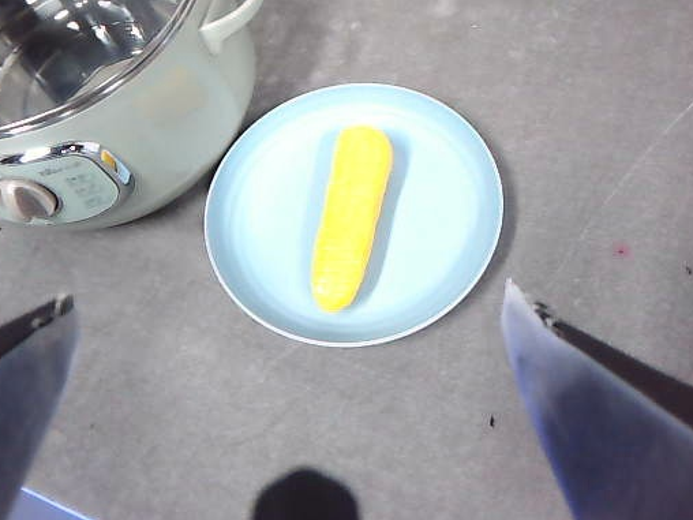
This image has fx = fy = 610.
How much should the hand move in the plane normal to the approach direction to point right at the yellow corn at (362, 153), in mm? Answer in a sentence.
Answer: The alignment correction needed for the yellow corn at (362, 153) in the gripper's frame is 45 mm to the right and 51 mm down.
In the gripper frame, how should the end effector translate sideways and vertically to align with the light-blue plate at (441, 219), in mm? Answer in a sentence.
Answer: Aligning the claw with the light-blue plate at (441, 219) in the gripper's own frame takes 98 mm to the right and 93 mm down.
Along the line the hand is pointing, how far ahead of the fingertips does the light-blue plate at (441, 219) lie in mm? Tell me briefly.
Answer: The light-blue plate at (441, 219): 262 mm.
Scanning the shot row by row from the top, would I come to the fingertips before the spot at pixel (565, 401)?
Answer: Yes.
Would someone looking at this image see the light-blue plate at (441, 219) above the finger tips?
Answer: Yes.
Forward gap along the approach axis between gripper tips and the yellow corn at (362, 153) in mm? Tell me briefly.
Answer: Around 275 mm forward.
